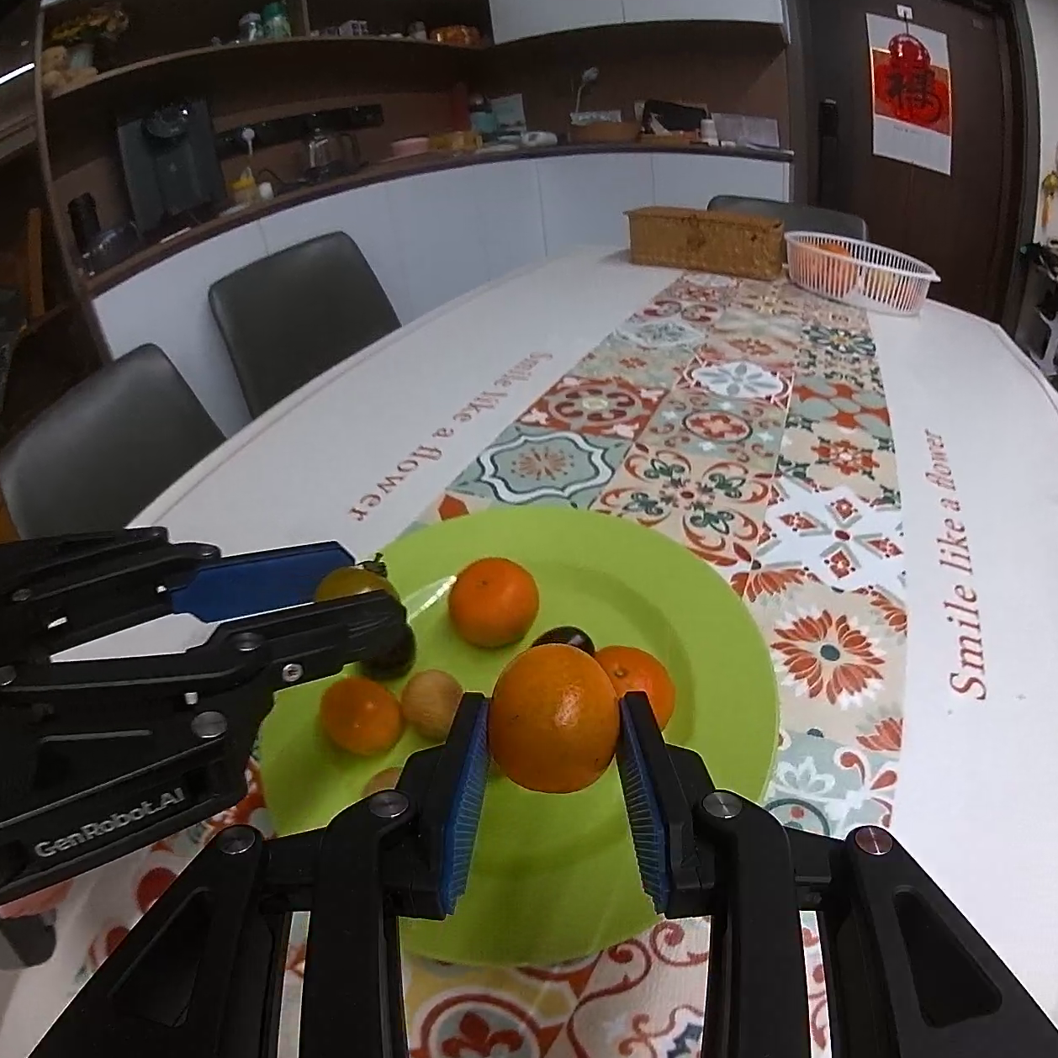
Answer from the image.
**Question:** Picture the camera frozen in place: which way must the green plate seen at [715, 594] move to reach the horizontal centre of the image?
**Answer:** left

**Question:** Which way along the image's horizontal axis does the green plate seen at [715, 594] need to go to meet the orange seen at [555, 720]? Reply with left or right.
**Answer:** left

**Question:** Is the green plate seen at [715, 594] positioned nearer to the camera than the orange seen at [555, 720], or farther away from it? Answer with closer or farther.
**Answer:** farther

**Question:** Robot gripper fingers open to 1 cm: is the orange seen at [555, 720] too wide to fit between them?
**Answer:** yes

